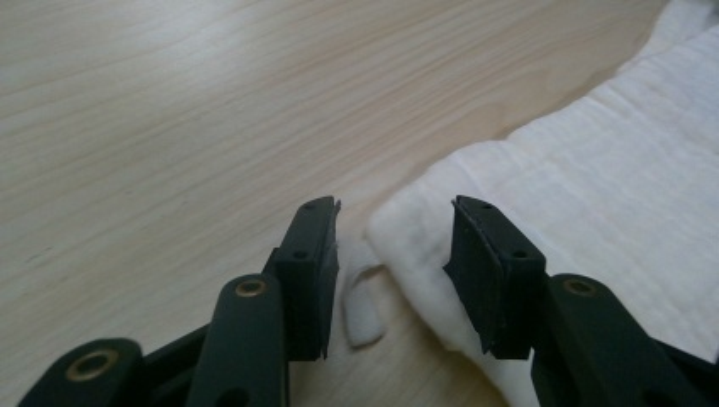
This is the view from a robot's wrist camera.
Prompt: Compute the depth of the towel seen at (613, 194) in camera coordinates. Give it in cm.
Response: Along the camera's viewing axis, the towel seen at (613, 194) is 14.9 centimeters out.

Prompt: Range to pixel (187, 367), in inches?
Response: Pixel (187, 367) has a depth from the camera of 2.6 inches.

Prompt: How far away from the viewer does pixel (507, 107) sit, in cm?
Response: Relative to the camera, pixel (507, 107) sits at a depth of 16.4 centimeters.

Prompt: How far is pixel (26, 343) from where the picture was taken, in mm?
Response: The depth of pixel (26, 343) is 95 millimeters.

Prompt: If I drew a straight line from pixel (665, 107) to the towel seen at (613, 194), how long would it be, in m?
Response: Taking depth into account, pixel (665, 107) and the towel seen at (613, 194) are 0.073 meters apart.

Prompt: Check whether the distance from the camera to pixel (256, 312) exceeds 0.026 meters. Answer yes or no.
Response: yes

